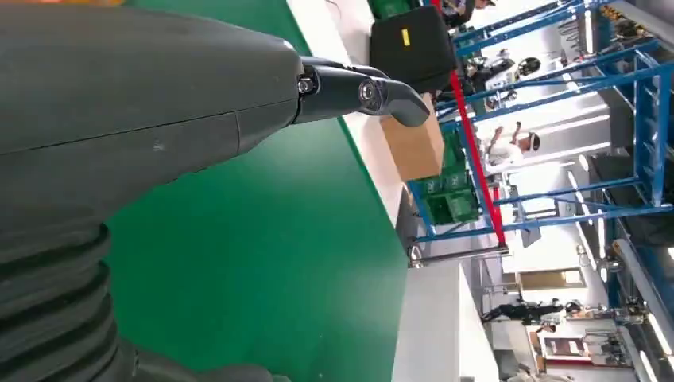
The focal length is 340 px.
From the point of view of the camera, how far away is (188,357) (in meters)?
0.301
